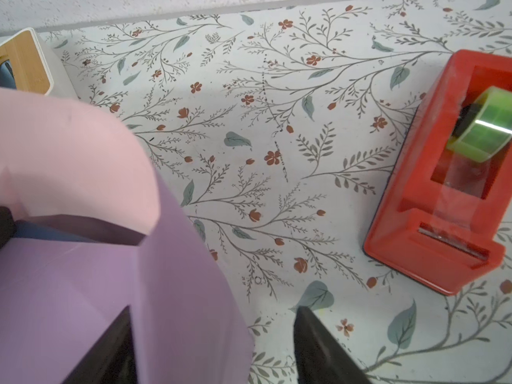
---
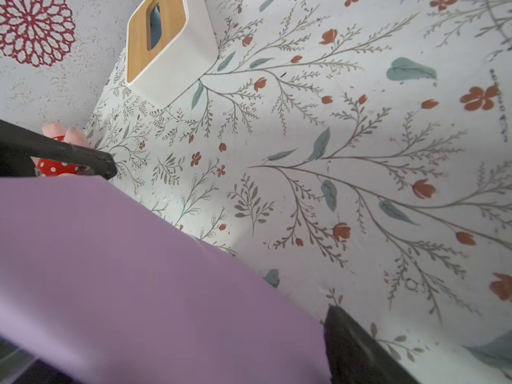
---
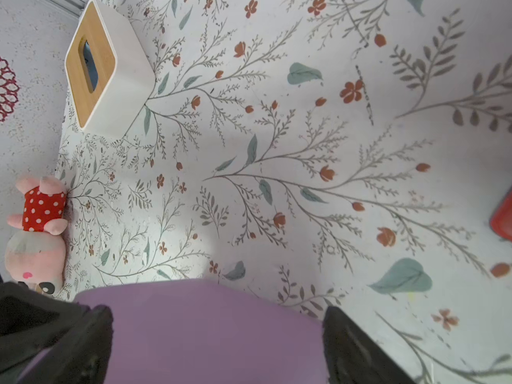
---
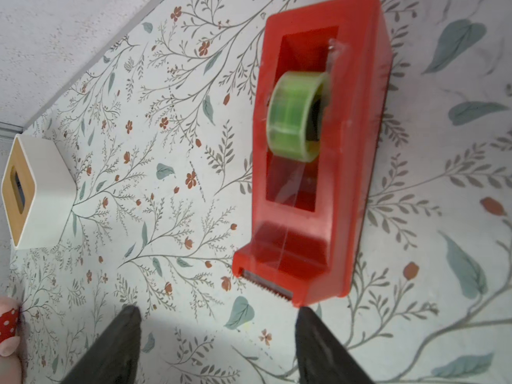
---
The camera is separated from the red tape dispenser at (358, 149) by 14.3 cm.
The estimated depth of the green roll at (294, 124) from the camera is 12.7 cm.
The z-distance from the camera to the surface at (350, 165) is 13.9 cm.
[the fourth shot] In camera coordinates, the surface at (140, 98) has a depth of 32.0 cm.
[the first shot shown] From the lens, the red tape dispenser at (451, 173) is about 18.3 cm away.
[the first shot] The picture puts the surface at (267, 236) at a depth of 24.2 cm.
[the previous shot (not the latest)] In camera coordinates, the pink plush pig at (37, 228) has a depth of 42.6 cm.
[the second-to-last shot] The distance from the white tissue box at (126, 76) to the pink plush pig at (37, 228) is 33.4 cm.
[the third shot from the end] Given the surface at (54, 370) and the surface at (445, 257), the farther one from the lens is the surface at (445, 257).
